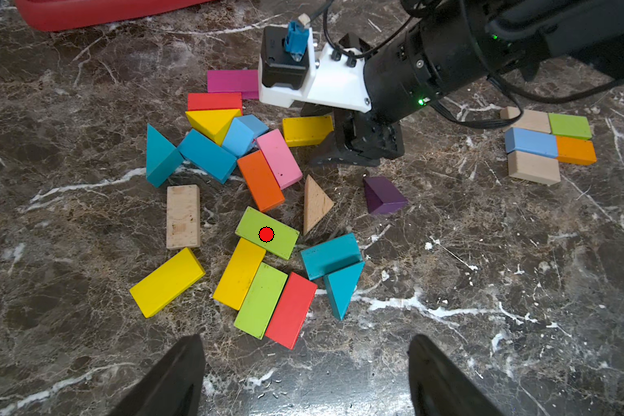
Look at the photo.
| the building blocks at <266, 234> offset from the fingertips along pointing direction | 0.170 meters |
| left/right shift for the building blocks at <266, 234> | 0.036 meters to the left |
